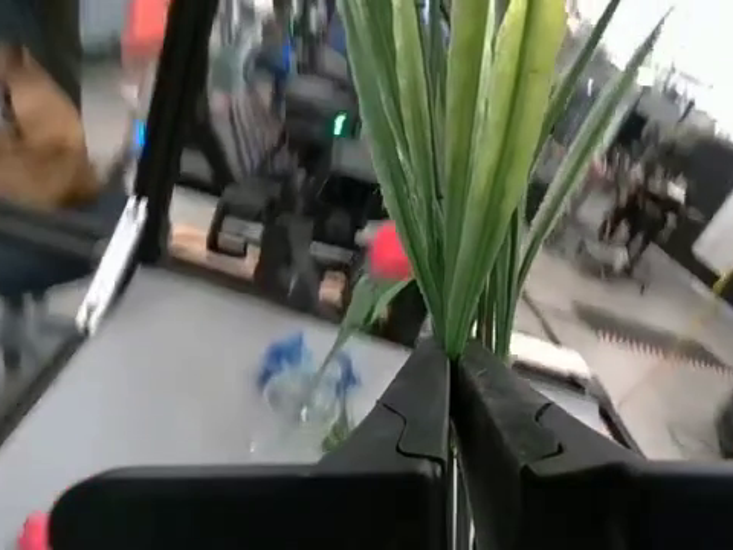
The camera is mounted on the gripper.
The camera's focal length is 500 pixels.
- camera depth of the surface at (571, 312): 145.5 inches.
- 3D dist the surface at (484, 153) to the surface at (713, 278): 224.8 inches.
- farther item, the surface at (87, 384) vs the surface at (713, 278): The surface at (713, 278).
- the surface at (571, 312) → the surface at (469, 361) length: 155.3 inches.
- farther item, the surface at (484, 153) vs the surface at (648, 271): The surface at (648, 271).
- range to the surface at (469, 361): 3.5 inches.
